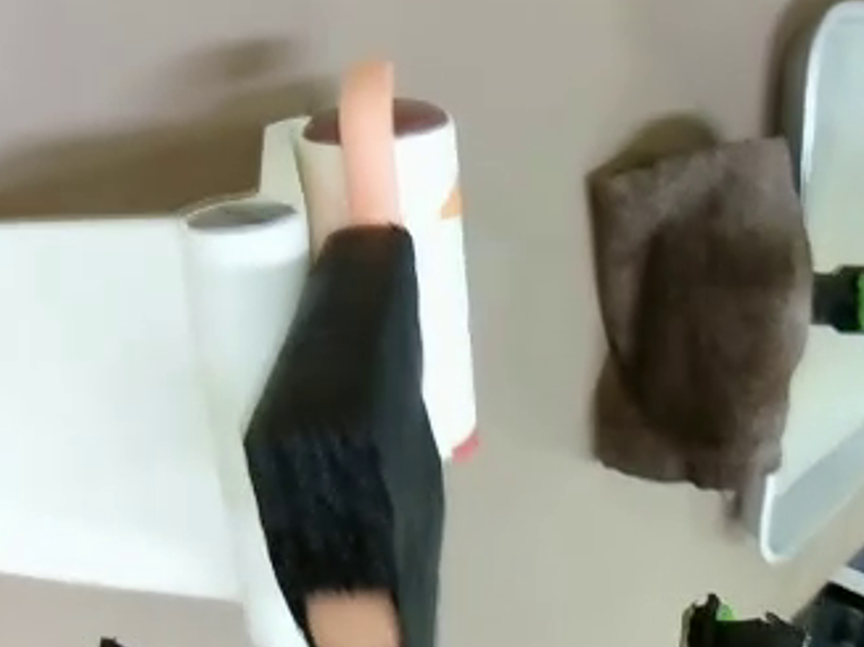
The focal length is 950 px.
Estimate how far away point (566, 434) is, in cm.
43.9
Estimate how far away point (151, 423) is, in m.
0.218
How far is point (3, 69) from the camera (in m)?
0.217
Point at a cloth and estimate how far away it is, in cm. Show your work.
Location: (701, 244)
Opposite edges: (698, 150), (705, 488)
Span in the image = √((705 - 698)² + (488 - 150)²) = 338 px
Physical span ≈ 15.0 cm
Depth = focal length · physical span / span in the image = 950 · 15.0 / 338 = 42.2 cm
